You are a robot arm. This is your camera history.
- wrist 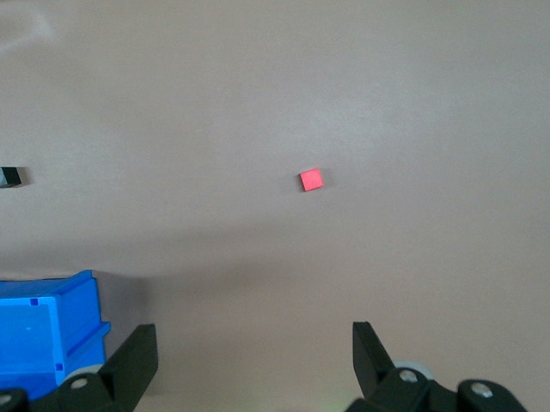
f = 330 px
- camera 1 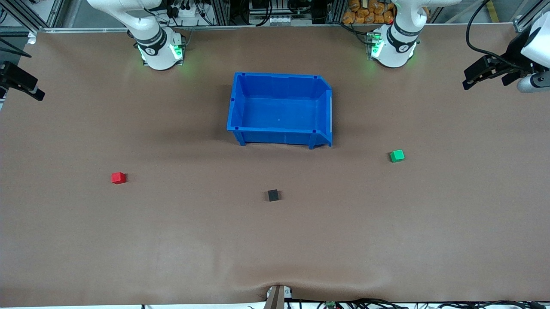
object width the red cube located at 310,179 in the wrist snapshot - 4.0 cm
